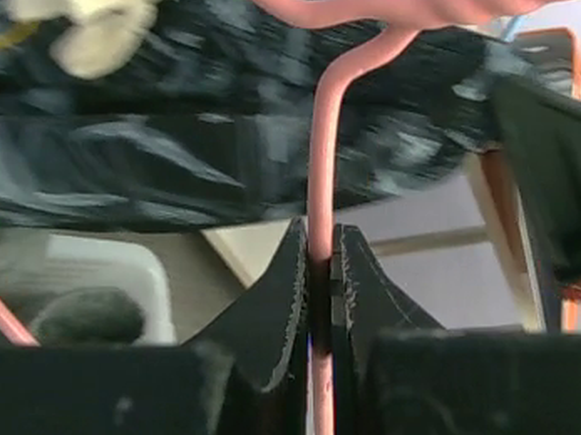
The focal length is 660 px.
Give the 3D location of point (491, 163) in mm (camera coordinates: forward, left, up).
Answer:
(564, -176, 48)

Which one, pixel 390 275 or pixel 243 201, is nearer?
pixel 243 201

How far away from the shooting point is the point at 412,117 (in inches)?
9.65

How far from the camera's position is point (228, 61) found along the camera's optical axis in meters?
0.246

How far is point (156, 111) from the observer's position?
255mm

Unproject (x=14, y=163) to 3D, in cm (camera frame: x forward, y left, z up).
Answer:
(24.2, 9.9, 2.0)

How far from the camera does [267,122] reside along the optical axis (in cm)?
24.5

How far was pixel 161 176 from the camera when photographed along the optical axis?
252 mm

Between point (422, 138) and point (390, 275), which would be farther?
point (390, 275)

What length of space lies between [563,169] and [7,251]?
0.301 meters

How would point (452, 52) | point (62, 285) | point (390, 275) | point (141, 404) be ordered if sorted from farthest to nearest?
point (390, 275), point (62, 285), point (452, 52), point (141, 404)

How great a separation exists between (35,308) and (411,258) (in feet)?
2.291

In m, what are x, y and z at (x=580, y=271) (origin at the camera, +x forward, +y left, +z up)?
(0.253, -0.114, -0.021)

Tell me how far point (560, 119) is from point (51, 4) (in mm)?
196

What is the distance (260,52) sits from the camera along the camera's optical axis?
24.4 centimetres

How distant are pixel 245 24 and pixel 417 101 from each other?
0.071 m

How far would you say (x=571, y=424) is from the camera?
0.104ft

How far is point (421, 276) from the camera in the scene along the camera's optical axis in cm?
100.7

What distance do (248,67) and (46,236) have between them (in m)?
0.213

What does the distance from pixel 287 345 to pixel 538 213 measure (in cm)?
20.3

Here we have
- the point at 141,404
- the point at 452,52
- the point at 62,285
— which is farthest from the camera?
the point at 62,285

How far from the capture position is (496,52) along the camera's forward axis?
0.801ft

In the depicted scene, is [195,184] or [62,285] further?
[62,285]
